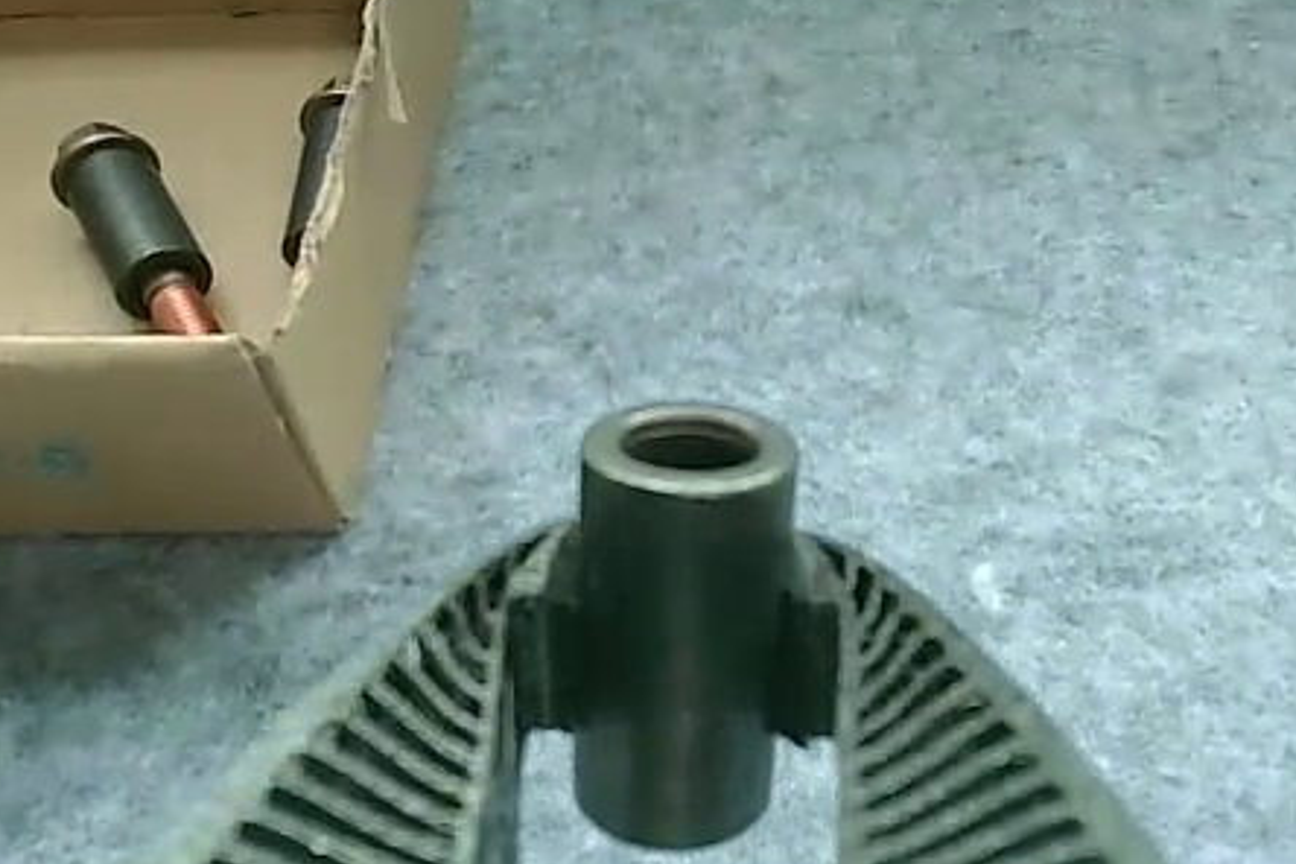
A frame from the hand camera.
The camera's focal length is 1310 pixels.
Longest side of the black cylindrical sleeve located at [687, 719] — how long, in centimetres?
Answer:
It comes to about 3.7 centimetres.
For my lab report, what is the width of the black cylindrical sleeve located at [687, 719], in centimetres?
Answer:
I'd put it at 1.6 centimetres.
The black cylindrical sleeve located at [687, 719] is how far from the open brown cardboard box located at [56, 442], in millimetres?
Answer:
Roughly 146 millimetres in a straight line.
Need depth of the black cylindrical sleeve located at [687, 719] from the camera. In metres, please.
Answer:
Depth: 0.108 metres.
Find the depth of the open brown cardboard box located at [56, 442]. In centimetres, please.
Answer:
Depth: 20.8 centimetres.
